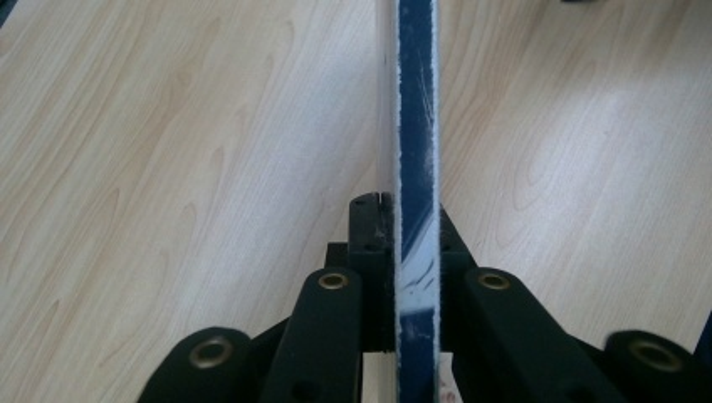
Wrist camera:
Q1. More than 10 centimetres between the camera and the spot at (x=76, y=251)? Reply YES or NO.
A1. YES

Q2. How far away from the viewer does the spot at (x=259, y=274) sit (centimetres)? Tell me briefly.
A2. Somewhere near 27.4 centimetres.

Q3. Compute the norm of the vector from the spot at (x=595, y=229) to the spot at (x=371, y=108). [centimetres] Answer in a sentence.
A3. They're about 18.3 centimetres apart.

